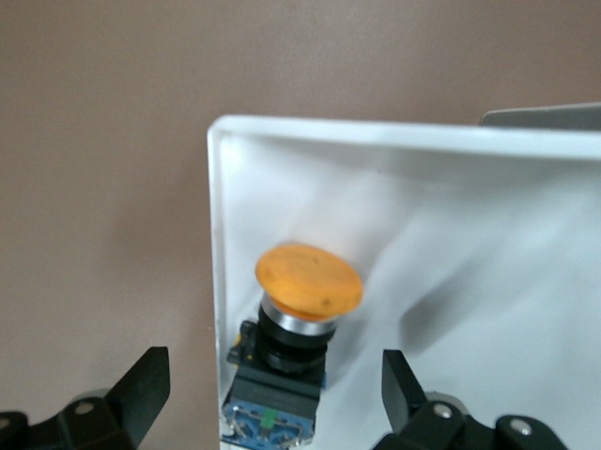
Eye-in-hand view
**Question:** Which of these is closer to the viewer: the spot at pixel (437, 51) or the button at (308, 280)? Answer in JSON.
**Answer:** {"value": "button at (308, 280)"}

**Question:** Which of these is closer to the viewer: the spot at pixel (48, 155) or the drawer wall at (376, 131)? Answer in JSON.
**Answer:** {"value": "drawer wall at (376, 131)"}

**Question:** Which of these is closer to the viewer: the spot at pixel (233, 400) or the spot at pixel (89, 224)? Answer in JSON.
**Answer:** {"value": "spot at pixel (233, 400)"}

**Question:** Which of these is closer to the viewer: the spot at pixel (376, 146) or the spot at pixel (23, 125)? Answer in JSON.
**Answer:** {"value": "spot at pixel (376, 146)"}

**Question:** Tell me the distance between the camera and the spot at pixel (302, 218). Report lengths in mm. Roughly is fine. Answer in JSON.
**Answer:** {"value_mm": 141}

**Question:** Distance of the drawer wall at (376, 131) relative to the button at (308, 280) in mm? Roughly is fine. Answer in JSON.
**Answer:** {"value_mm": 54}

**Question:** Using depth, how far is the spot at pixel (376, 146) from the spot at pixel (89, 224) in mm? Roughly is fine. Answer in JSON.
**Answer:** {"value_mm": 363}

